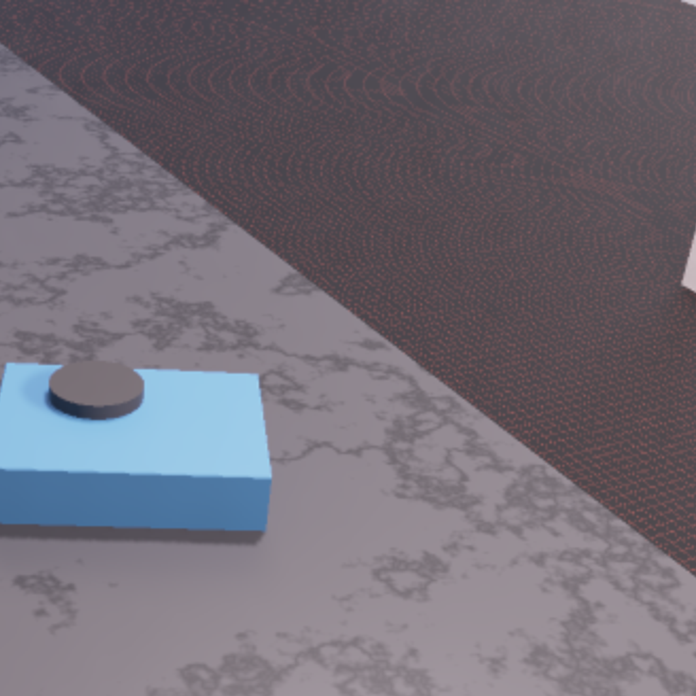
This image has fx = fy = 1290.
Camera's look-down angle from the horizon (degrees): 26°
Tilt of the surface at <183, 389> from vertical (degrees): 90°
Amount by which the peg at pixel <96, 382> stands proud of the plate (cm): 0.6 centimeters
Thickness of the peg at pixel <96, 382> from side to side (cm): 3.6 centimeters
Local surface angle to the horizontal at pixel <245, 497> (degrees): 90°
